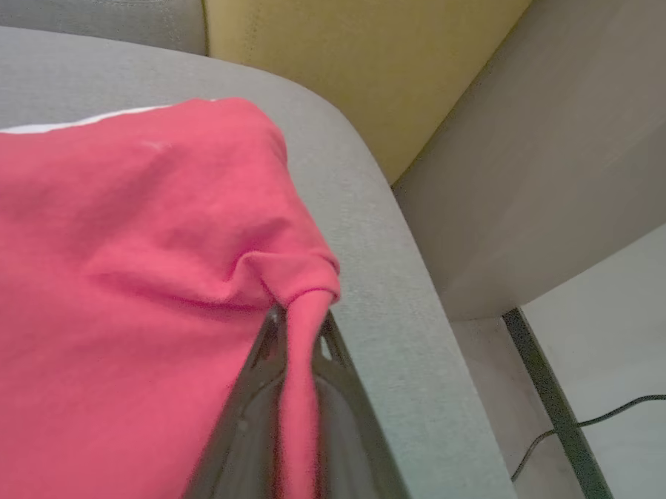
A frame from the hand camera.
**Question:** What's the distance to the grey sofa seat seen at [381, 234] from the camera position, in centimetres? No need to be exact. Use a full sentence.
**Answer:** The grey sofa seat seen at [381, 234] lies at roughly 26 centimetres from the camera.

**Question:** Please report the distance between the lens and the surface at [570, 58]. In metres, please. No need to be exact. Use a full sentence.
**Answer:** Measured from the camera, the surface at [570, 58] is 0.39 metres away.

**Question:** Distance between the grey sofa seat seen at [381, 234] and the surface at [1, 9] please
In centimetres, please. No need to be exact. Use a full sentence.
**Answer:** The grey sofa seat seen at [381, 234] and the surface at [1, 9] sit about 39 centimetres from each other.

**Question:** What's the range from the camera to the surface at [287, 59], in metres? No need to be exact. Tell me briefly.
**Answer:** The surface at [287, 59] sits 0.38 metres from the camera.

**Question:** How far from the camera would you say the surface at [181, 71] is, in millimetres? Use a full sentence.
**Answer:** The surface at [181, 71] has a depth from the camera of 281 millimetres.

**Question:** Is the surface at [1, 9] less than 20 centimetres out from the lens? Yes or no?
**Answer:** No.

